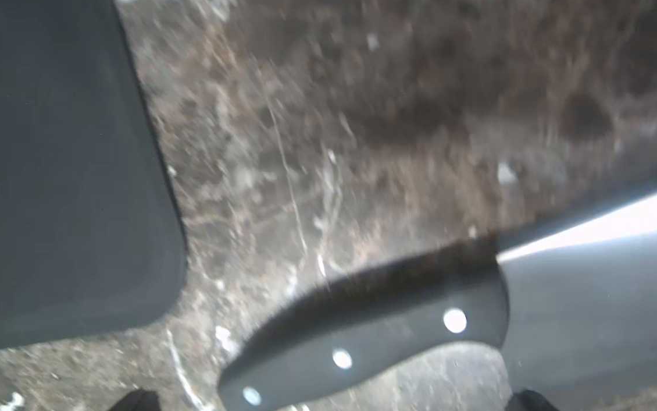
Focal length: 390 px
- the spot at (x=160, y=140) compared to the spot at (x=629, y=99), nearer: the spot at (x=629, y=99)
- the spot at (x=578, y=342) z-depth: 14 cm
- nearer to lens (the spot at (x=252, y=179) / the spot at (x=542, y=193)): the spot at (x=542, y=193)
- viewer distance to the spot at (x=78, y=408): 23 cm
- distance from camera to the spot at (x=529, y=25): 13 cm
